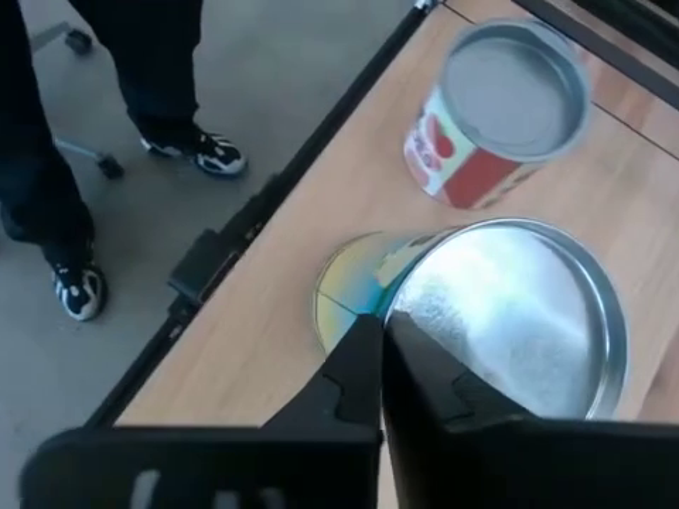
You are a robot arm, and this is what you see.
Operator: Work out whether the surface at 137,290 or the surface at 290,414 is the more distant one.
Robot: The surface at 137,290.
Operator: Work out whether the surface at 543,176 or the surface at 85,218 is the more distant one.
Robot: The surface at 85,218.
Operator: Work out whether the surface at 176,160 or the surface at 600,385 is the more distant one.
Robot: The surface at 176,160.
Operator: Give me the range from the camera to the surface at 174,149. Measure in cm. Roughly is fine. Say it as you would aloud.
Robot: One hundred three centimetres.
